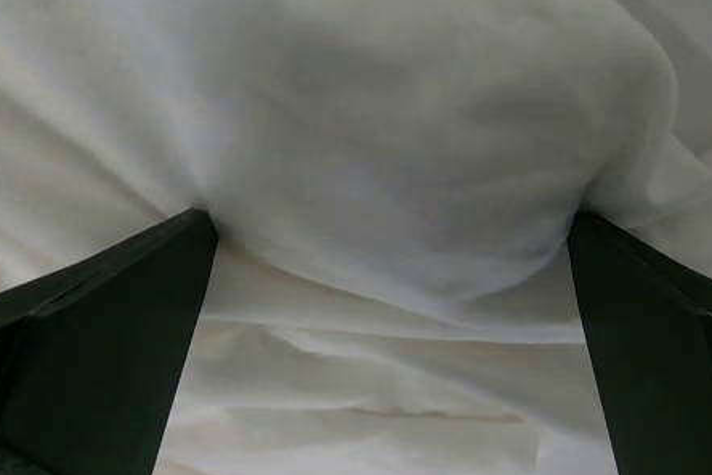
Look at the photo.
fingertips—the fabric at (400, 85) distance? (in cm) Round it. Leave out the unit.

4

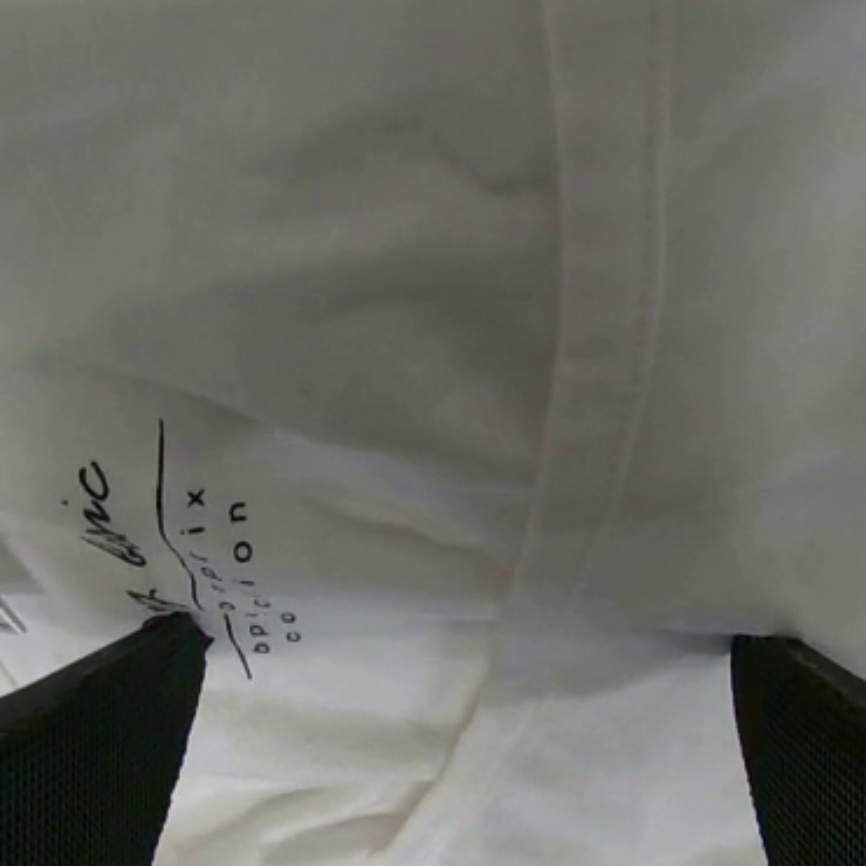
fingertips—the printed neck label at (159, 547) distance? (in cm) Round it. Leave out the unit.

5

